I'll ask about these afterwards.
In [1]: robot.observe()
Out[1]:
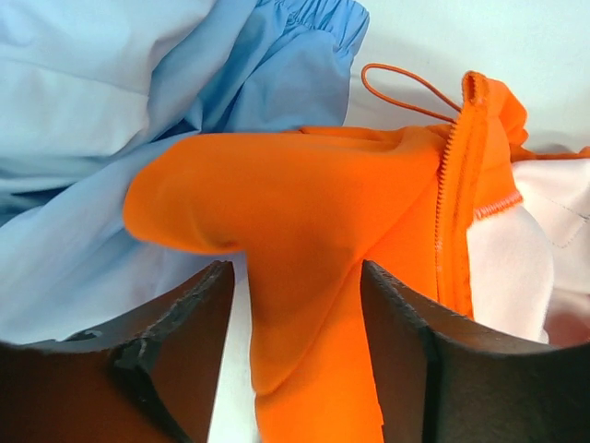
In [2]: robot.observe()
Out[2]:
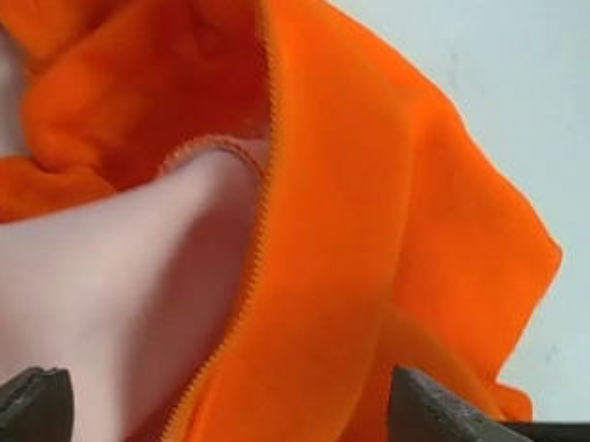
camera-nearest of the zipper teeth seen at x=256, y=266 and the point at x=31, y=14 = zipper teeth seen at x=256, y=266
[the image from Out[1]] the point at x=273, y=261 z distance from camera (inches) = 6
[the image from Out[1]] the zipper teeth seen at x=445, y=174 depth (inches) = 7
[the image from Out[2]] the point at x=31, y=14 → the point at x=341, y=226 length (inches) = 5
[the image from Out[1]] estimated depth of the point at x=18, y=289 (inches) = 6
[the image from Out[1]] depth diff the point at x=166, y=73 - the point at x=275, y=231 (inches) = 2
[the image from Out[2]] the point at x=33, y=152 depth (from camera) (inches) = 10
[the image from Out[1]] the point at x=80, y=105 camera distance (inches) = 7
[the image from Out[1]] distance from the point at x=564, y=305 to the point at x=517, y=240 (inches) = 6
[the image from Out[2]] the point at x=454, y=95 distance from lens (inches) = 17
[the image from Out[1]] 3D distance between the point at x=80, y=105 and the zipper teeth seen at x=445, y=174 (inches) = 7
